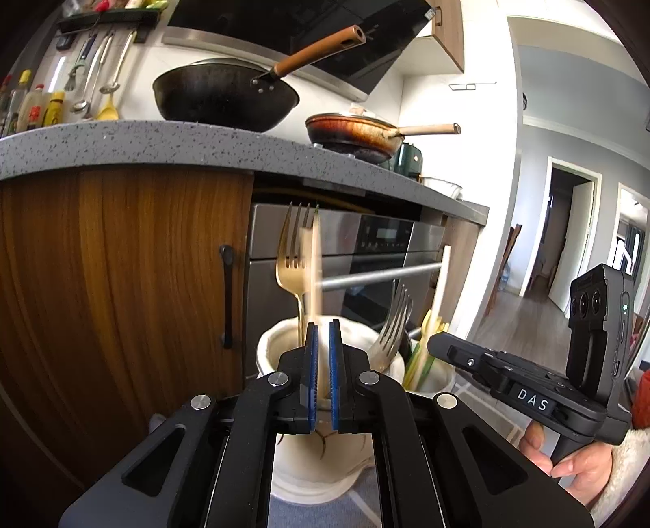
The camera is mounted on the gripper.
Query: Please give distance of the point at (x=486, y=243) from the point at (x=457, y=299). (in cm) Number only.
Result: 29.2
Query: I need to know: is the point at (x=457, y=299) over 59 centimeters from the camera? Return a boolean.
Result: True
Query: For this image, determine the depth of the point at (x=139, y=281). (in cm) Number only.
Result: 23.1
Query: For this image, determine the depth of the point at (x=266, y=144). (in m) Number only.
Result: 0.251
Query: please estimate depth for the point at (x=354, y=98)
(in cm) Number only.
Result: 93.8
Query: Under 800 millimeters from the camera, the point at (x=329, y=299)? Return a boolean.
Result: True
